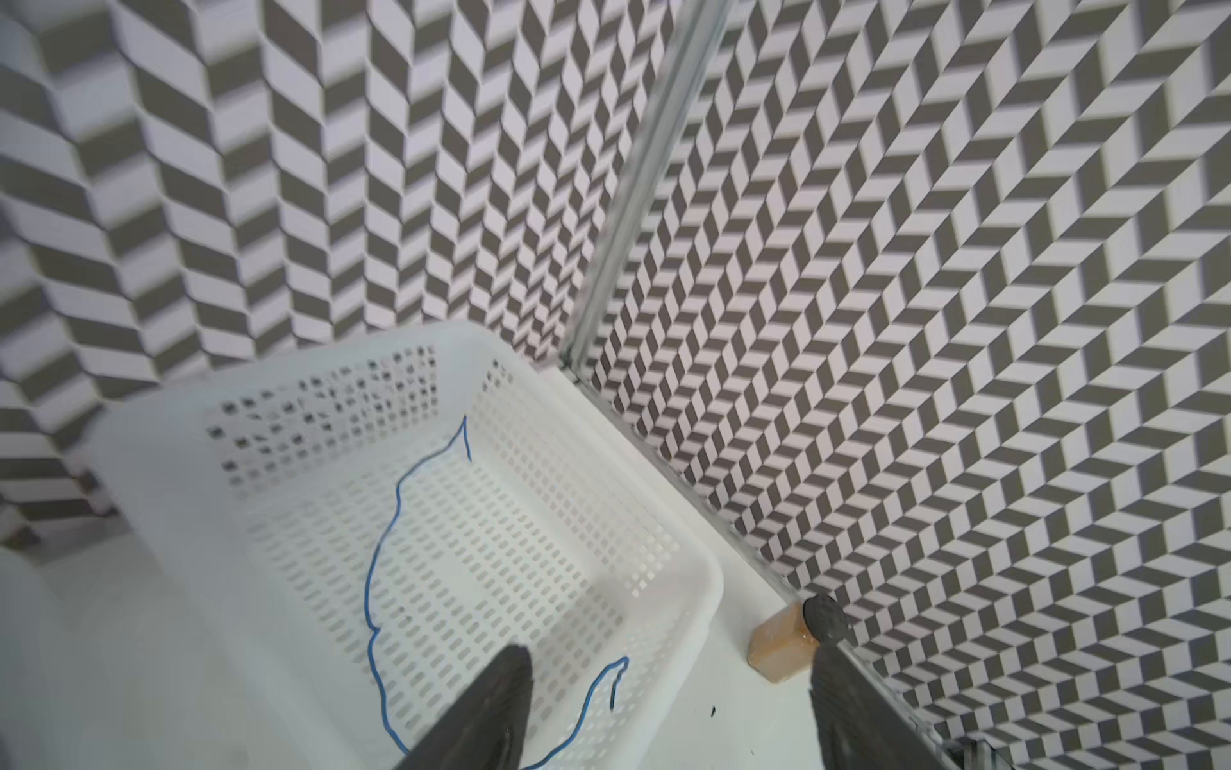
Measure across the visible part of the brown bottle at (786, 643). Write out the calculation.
True size ≈ 9.9 cm
Endpoints: (753, 667), (839, 607)
Apparent size = √((839 − 753)² + (667 − 607)²) = 105 px
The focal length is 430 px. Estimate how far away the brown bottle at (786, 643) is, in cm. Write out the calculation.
Depth = focal length × true size ÷ apparent size = 430 × 9.9 ÷ 105 = 40.5 cm
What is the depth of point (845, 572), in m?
0.562
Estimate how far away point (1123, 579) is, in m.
0.406
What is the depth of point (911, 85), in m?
0.368
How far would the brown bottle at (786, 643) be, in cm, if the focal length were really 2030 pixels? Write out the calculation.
Depth = focal length × true size ÷ apparent size = 2030 × 9.9 ÷ 105 = 191.4 cm
